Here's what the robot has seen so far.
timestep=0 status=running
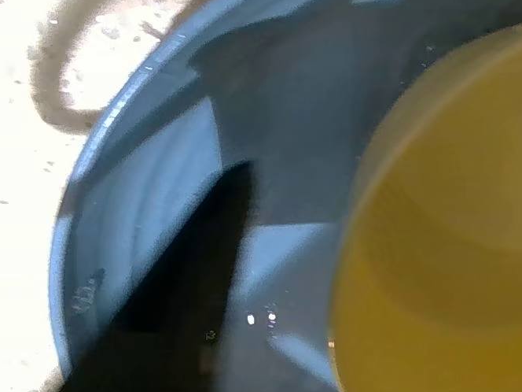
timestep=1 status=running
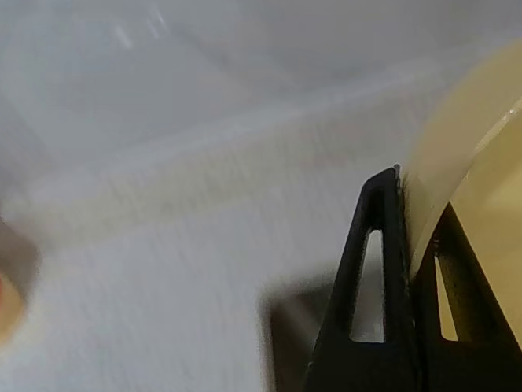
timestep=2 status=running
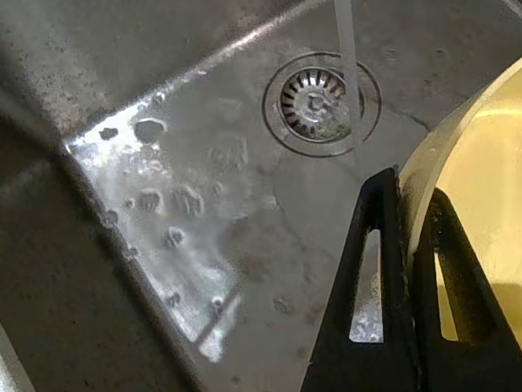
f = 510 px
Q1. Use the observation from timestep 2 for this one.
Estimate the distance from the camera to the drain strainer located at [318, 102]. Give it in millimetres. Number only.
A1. 440

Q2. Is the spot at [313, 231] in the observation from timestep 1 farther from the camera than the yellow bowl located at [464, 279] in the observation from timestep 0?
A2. Yes

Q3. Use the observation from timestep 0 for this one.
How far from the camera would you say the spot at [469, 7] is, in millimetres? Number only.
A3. 130

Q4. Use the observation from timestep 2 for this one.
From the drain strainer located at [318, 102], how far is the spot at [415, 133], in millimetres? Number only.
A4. 88

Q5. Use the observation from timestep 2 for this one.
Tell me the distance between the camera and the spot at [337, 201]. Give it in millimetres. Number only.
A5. 416

